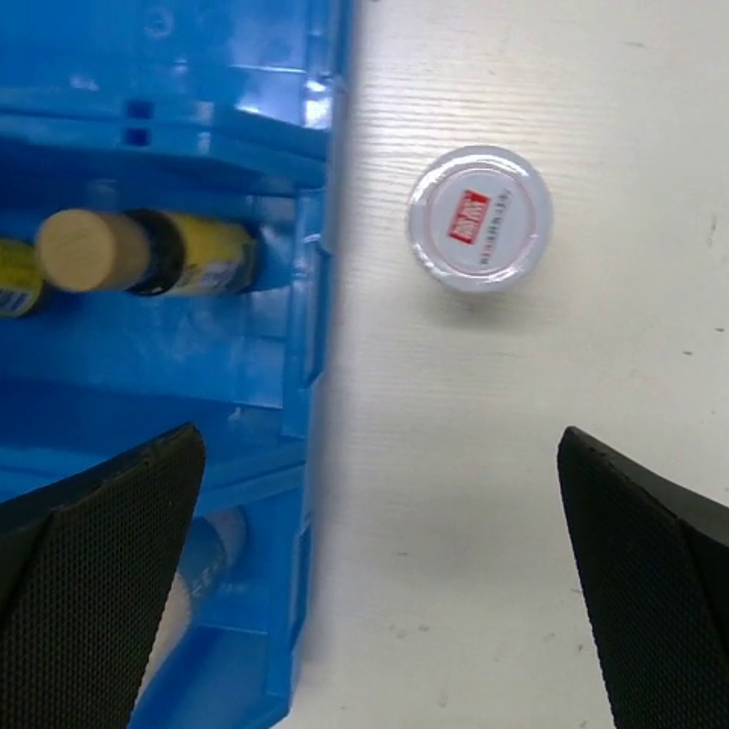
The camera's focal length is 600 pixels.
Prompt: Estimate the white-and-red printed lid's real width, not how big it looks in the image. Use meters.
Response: 0.059 m

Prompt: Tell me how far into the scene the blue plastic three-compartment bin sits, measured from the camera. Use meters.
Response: 0.233 m

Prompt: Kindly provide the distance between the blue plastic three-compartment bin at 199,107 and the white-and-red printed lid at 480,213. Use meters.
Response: 0.120 m

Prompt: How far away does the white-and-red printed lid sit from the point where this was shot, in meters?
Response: 0.247 m

